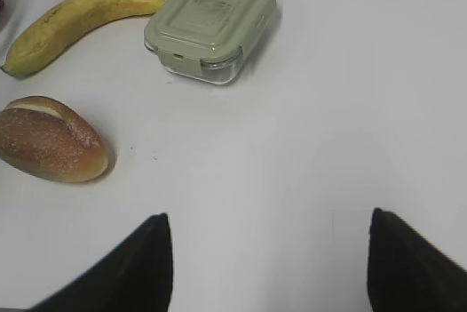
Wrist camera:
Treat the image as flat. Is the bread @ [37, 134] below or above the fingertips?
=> The bread @ [37, 134] appears above the fingertips in the image.
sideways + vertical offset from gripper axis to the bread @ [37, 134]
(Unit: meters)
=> It's 0.186 m to the left and 0.062 m down.
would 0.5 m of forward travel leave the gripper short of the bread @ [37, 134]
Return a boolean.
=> false
